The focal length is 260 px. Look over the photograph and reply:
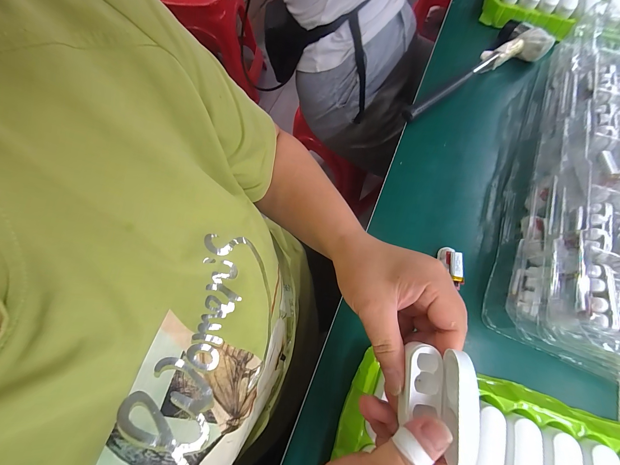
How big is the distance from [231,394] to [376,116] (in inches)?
21.70

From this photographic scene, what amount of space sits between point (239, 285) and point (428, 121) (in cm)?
37.6

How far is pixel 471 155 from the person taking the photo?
38.7 centimetres

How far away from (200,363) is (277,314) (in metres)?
0.07

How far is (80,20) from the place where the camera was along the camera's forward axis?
124 millimetres

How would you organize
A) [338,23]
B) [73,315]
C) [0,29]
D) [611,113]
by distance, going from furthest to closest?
[338,23], [611,113], [73,315], [0,29]

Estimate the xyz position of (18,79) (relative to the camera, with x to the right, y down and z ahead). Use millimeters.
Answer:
(-127, -67, 114)

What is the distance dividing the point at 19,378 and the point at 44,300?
3.7 centimetres

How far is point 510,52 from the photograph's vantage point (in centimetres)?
41.2

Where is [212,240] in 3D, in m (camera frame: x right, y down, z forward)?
(-0.072, 0.006, 0.192)

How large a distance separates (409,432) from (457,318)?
0.254ft

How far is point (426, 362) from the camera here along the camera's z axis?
179mm

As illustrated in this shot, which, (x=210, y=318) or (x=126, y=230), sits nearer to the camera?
(x=126, y=230)

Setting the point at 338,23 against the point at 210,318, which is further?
the point at 338,23

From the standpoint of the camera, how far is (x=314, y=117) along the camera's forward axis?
0.61 meters

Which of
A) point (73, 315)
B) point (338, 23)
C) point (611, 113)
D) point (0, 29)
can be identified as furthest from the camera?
point (338, 23)

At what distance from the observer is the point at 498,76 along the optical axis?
0.45 metres

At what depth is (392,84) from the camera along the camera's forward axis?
1.809 ft

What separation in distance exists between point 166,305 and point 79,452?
0.278 ft

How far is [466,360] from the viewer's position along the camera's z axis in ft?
0.55

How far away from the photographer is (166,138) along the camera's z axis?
0.16 metres

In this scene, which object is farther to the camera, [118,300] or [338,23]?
[338,23]

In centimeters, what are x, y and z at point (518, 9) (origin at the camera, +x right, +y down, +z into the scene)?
(34.1, -36.6, 42.9)
